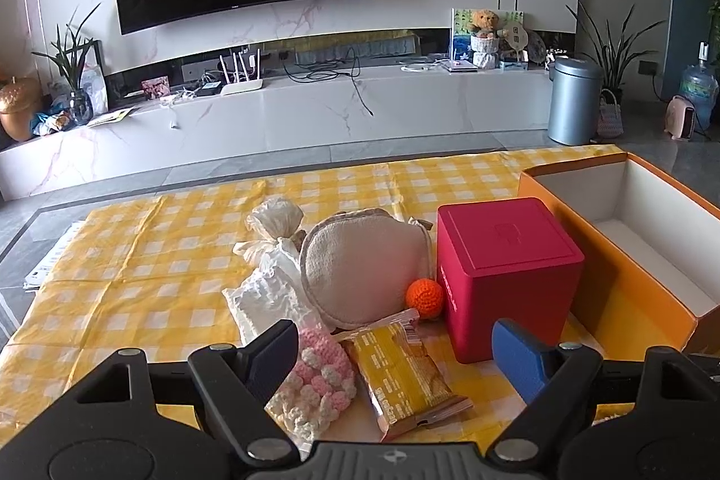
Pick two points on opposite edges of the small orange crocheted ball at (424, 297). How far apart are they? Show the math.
True size ≈ 4.4 cm
Edges: (424, 278), (424, 320)
Apparent size = 320 - 278 = 42 px
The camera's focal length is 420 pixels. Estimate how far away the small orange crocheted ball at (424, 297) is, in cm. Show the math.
Distance = focal length · true size / apparent size = 420 · 4.4 / 42 = 44.0 cm
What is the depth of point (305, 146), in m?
1.914
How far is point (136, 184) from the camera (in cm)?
172.7
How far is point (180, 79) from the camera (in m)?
1.872
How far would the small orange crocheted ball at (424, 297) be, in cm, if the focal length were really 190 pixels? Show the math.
Distance = focal length · true size / apparent size = 190 · 4.4 / 42 = 19.9 cm
